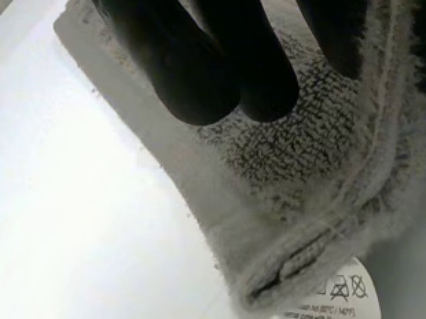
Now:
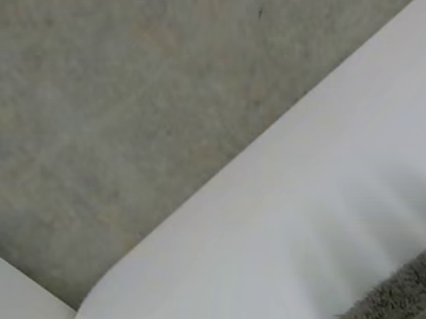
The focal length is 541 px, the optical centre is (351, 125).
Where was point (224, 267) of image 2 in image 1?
[14, 69]
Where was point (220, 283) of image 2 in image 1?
[11, 81]
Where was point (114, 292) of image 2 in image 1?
out of view
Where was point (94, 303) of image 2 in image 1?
out of view
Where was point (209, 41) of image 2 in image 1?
out of view
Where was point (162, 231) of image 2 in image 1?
out of view
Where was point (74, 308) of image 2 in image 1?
out of view
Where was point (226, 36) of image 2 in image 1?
out of view
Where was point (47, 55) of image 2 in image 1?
out of view
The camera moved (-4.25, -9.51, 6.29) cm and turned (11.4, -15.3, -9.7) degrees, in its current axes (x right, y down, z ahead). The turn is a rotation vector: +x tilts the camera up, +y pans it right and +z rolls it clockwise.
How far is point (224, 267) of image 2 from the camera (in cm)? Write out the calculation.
Same point in image 1: (14, 69)
Lens distortion: too large to triangulate
Depth ≈ 40.6 cm
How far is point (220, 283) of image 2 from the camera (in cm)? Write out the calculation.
Same point in image 1: (11, 81)
Lens distortion: too large to triangulate
Depth ≈ 39.0 cm
